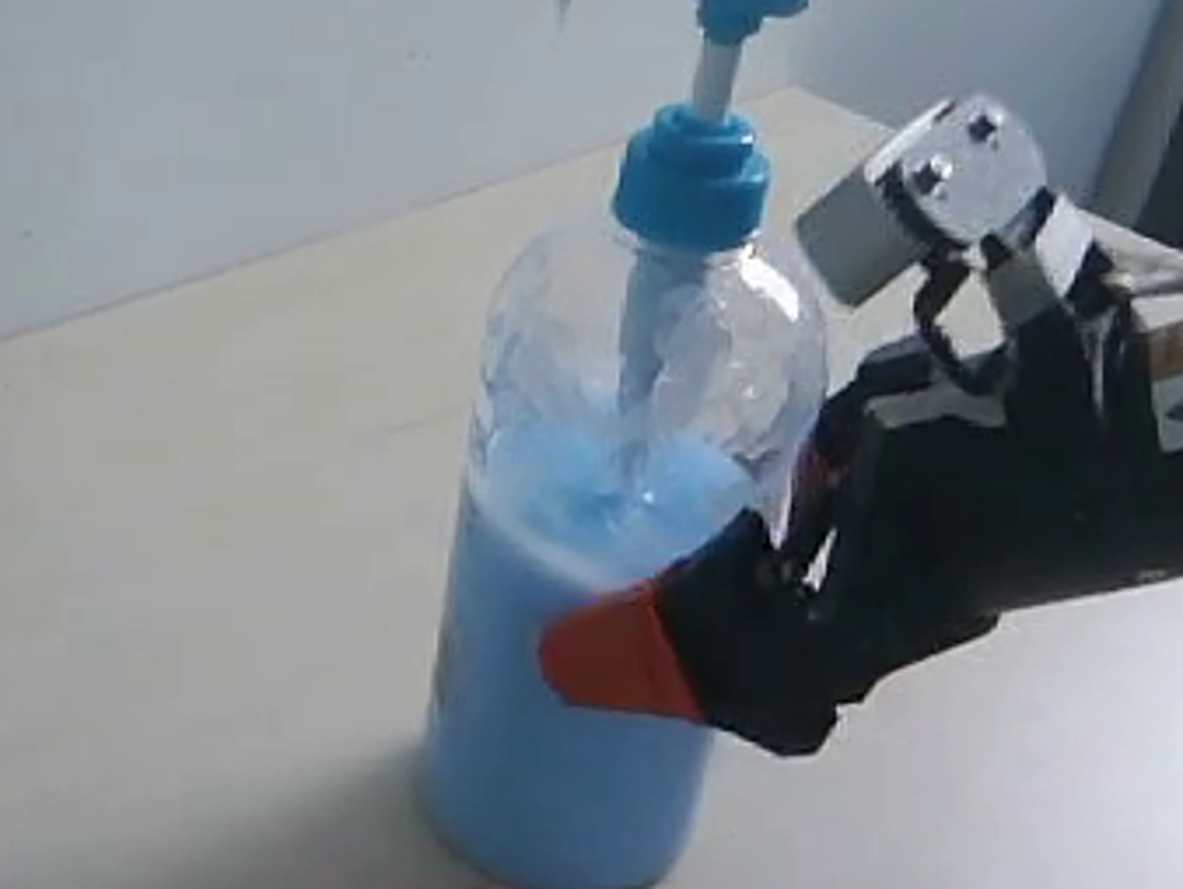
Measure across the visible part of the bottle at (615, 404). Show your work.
Physical size ≈ 7.5 cm
Opposite edges: (486, 383), (803, 435)
Size in the image = √((803 - 486)² + (435 - 383)²) = 321 px
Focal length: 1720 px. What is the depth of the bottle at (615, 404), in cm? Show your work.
Distance from the camera = focal length · physical size / size in the image = 1720 · 7.5 / 321 = 40.2 cm
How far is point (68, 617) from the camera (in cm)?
58.1
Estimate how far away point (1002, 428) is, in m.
0.361
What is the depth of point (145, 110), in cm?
70.6
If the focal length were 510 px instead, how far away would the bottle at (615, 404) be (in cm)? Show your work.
Distance from the camera = focal length · physical size / size in the image = 510 · 7.5 / 321 = 11.9 cm
